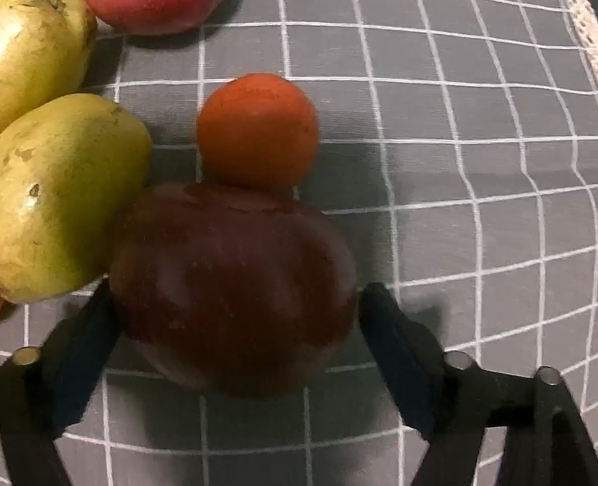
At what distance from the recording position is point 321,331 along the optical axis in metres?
0.089

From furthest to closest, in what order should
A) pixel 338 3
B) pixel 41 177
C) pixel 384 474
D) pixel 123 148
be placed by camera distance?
pixel 338 3 > pixel 384 474 > pixel 123 148 > pixel 41 177

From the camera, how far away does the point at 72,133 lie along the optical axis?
0.282ft

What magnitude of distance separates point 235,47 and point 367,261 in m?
0.117

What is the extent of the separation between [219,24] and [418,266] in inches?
5.86

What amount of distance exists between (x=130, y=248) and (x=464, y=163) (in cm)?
15.0

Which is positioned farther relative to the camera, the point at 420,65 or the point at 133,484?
the point at 420,65

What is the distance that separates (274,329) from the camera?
0.082 meters

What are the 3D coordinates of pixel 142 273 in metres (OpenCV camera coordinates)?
(-0.038, 0.008, 0.082)

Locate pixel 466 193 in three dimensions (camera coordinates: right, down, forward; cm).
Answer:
(7.9, -2.1, 15.3)

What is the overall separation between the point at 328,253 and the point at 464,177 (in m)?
0.102

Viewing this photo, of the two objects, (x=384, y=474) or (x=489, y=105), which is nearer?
(x=384, y=474)

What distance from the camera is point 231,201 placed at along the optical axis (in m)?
0.091

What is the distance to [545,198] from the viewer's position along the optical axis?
0.498ft

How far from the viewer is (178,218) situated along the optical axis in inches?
3.33

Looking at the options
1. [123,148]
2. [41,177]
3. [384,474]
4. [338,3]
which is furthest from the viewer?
[338,3]

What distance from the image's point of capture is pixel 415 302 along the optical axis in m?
0.148

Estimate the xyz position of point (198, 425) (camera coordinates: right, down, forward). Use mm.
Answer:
(-37, 75, 127)

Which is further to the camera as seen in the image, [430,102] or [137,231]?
[430,102]

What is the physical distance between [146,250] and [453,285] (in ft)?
0.418

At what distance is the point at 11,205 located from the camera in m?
0.076

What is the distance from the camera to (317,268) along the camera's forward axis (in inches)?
3.42

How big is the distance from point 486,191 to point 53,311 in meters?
0.205
